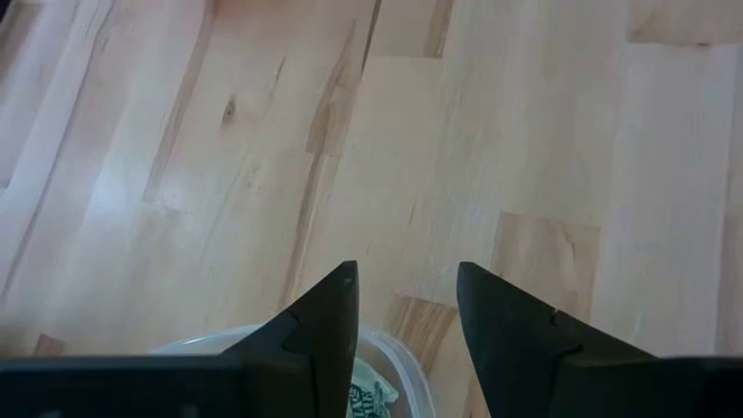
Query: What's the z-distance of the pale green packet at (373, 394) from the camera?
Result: 166mm
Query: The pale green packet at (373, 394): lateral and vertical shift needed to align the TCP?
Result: 11mm left, then 77mm down
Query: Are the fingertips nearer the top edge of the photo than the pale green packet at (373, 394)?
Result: yes
